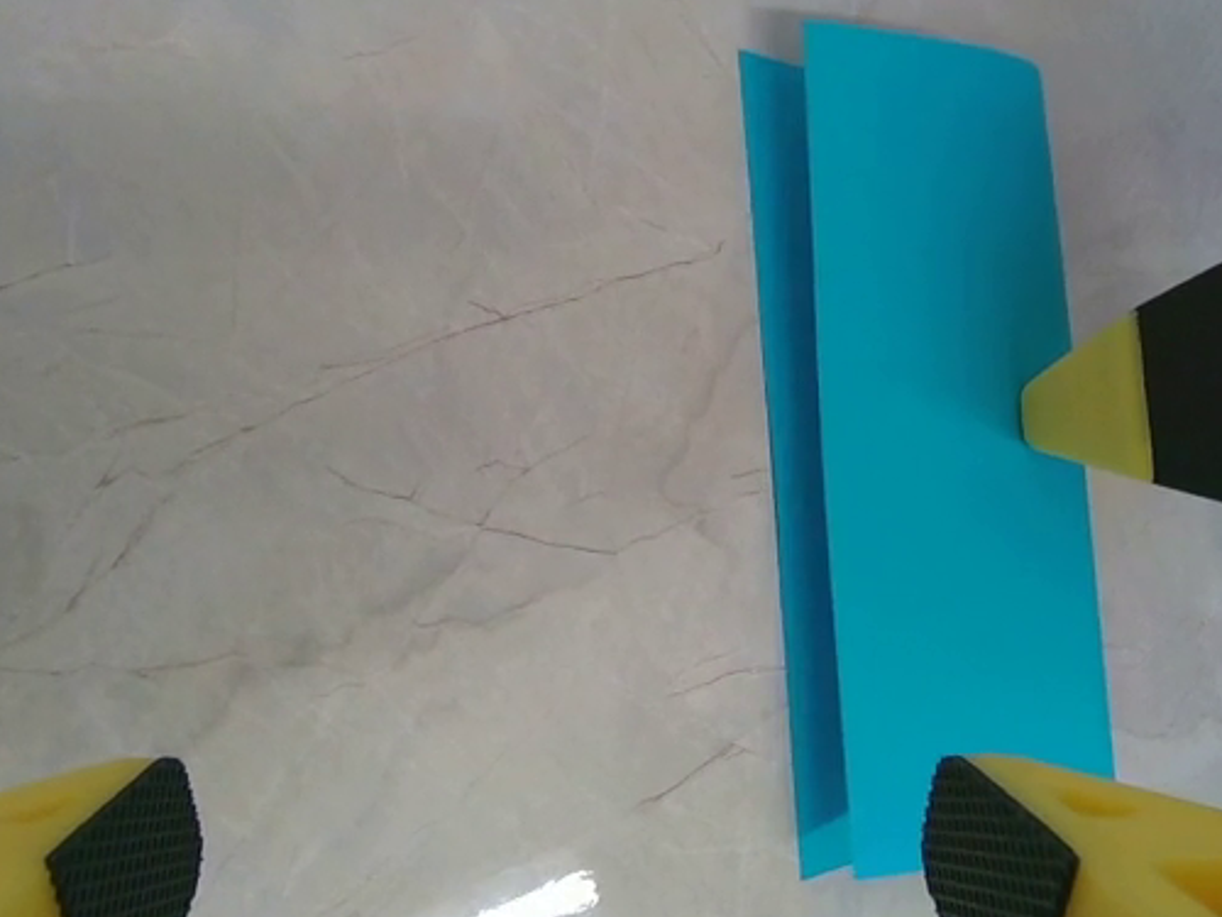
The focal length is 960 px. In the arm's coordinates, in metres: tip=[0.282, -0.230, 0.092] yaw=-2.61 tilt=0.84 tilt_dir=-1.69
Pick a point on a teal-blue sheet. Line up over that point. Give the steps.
Teal-blue sheet: at (942, 585)
Where the gripper would land: (295, 731)
Offset right in the picture ≈ 0.143 m
Offset up in the picture ≈ 0.025 m
Picture right, in the arm's axes = (cos(yaw), sin(yaw)) = (cos(-2.61), sin(-2.61)) = (-0.862, -0.507)
Picture up, in the arm's axes = (-sin(yaw), cos(yaw)) = (0.507, -0.862)
Move = offset right × picture right + offset up × picture up = 0.143 × (-0.862, -0.507) + 0.025 × (0.507, -0.862) = (-0.111, -0.094) m
Target = tip + move = (0.282, -0.230) + (-0.111, -0.094) = (0.171, -0.324) m
Length of the move = √((-0.111)² + (-0.094)²) = 0.145 m
Lined up before the move (within 0.02 m)? 0.145 ≥ 0.02, so no
